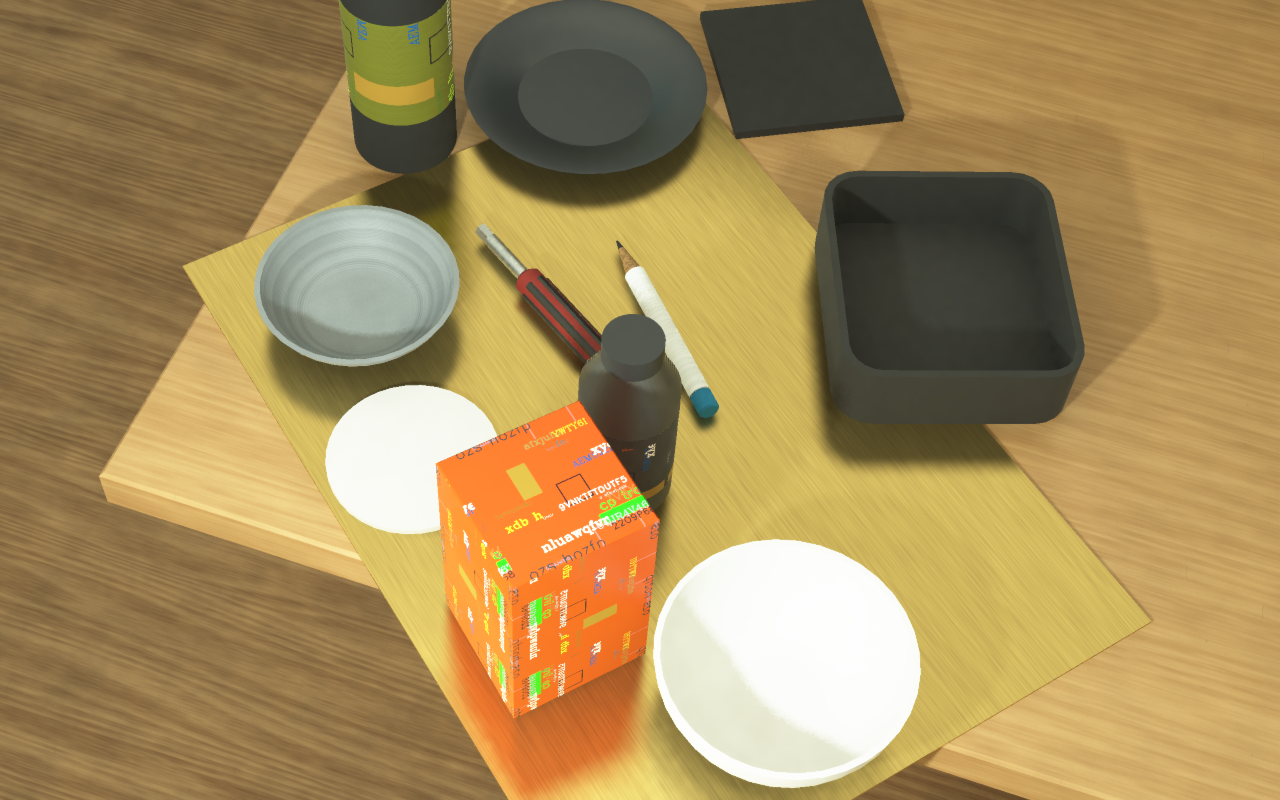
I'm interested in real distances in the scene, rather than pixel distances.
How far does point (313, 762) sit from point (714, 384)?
679 millimetres

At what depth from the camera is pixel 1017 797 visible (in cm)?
153.3

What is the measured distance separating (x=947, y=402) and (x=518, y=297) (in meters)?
0.24

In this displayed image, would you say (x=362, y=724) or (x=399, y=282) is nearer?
(x=399, y=282)

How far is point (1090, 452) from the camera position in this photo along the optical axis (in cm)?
98.6

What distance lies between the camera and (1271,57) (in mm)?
1167

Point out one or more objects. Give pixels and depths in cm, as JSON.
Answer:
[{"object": "bottle", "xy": [635, 401], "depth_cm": 87.3}, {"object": "screwdriver", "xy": [547, 300], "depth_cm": 100.4}]

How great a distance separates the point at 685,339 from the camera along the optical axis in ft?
3.33

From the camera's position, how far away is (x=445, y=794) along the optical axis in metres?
1.51

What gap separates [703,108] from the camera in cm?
109.5

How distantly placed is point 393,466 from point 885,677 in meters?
0.27

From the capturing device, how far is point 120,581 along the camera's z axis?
1609 mm

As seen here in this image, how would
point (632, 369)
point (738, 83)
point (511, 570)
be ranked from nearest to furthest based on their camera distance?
point (511, 570)
point (632, 369)
point (738, 83)

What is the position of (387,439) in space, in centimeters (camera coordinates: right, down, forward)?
(-13.1, 2.0, 96.2)

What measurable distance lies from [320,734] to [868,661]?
764 millimetres

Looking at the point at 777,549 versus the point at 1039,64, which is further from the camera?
the point at 1039,64

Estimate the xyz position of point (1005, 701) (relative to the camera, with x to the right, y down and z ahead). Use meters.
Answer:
(0.176, 0.146, 0.897)

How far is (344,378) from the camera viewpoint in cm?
98.8
